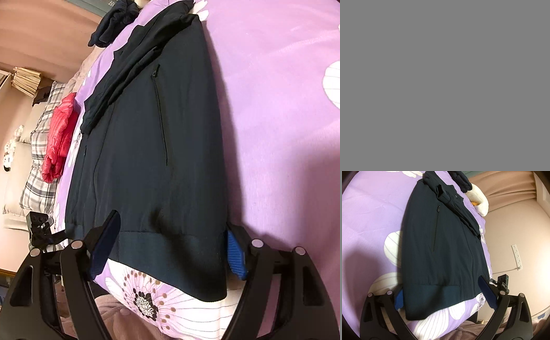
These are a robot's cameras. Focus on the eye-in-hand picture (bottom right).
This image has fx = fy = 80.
Need to know how much deeper the dark navy jacket at x=440, y=238 is than the spot at pixel x=381, y=261.
A. 0.099 metres
B. 0.050 metres
C. 0.025 metres
A
Let me know the depth of the spot at pixel x=500, y=244.
A. 1.144 metres
B. 0.521 metres
A
Compute the depth of the spot at pixel x=492, y=297 in camera coordinates.
A. 0.130 metres
B. 0.065 metres
B
camera to the spot at pixel x=410, y=255 distance pls
A. 0.611 metres
B. 0.336 metres
C. 0.102 metres
D. 0.185 metres
C
Is the spot at pixel x=447, y=249 nearer to the camera than the spot at pixel x=460, y=207, or the other way round?
A. the spot at pixel x=447, y=249
B. the spot at pixel x=460, y=207
A
Can you measure the spot at pixel x=381, y=261 to the spot at pixel x=500, y=244?
A. 1.039 metres
B. 1.484 metres
C. 0.727 metres
B
i need the depth for the spot at pixel x=492, y=193
A. 1.013 metres
B. 1.553 metres
C. 0.660 metres
A
How far is the dark navy jacket at x=440, y=238 located from the spot at pixel x=492, y=193?
A. 3.004 metres
B. 1.687 metres
B
